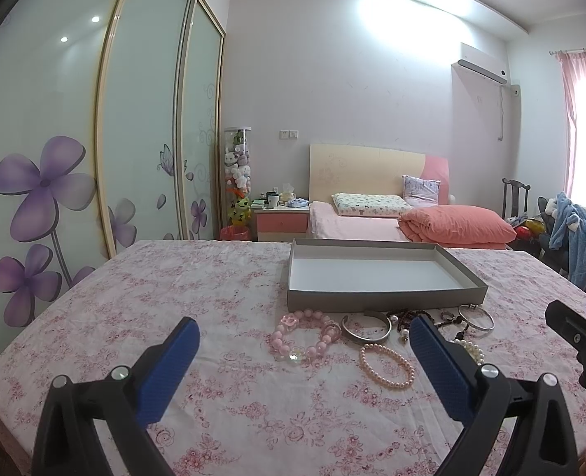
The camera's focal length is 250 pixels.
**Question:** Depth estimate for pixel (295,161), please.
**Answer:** ~2.339 metres.

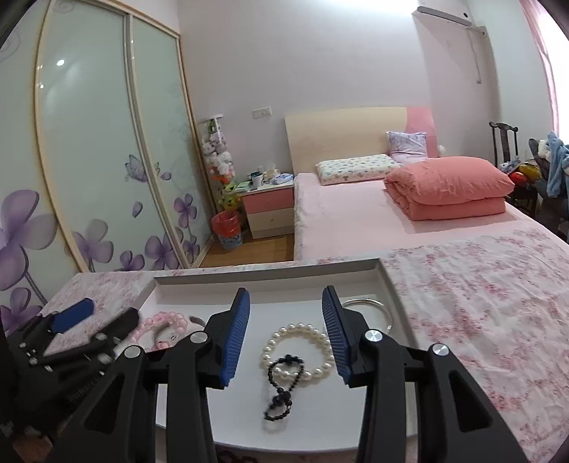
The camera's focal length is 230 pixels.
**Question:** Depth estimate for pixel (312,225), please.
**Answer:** ~1.153 metres.

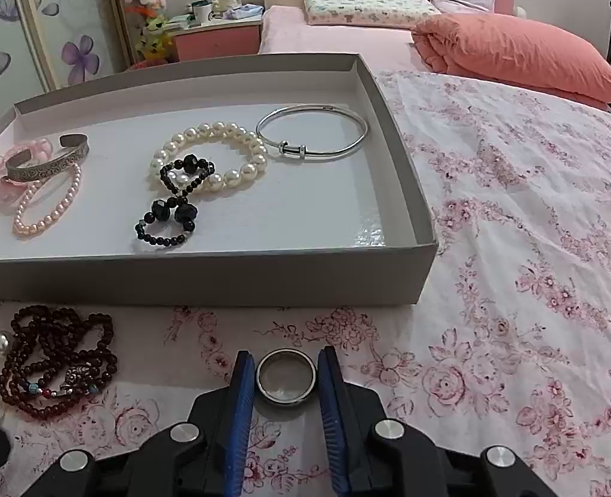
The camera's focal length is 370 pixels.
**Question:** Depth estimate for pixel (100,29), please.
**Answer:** ~1.518 metres.

